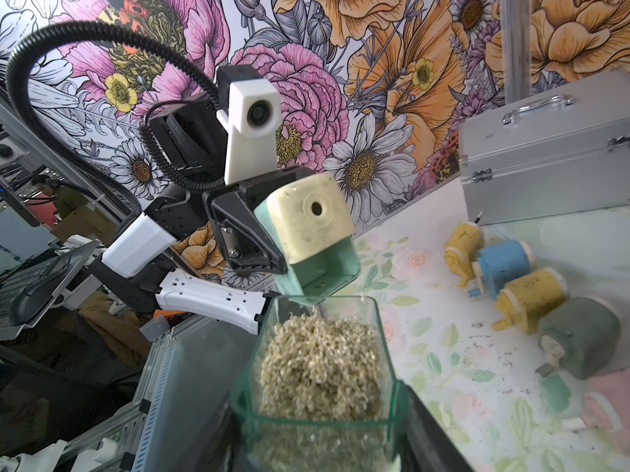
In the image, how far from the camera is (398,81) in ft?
2.106

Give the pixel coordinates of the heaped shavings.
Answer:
[317, 364]

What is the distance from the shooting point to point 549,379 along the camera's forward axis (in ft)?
1.135

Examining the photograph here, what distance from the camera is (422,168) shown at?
764 millimetres

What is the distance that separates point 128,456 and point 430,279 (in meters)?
0.762

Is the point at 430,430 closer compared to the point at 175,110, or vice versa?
the point at 430,430

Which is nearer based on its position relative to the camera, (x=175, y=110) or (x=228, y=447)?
(x=228, y=447)

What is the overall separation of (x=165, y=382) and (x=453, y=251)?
783 mm

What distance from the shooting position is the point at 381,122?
0.681m

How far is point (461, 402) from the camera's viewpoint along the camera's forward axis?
1.229 feet

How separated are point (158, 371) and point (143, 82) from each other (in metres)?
0.701

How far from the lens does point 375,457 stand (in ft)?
0.230

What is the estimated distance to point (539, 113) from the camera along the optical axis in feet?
1.569

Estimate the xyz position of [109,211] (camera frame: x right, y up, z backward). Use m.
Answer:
(-0.490, 0.053, -0.641)

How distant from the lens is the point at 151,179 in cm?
64.9

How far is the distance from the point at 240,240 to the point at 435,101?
66.6 cm

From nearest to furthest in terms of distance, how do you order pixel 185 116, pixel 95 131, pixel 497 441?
1. pixel 185 116
2. pixel 497 441
3. pixel 95 131

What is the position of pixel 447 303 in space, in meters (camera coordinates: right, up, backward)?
(0.248, -0.119, -0.488)
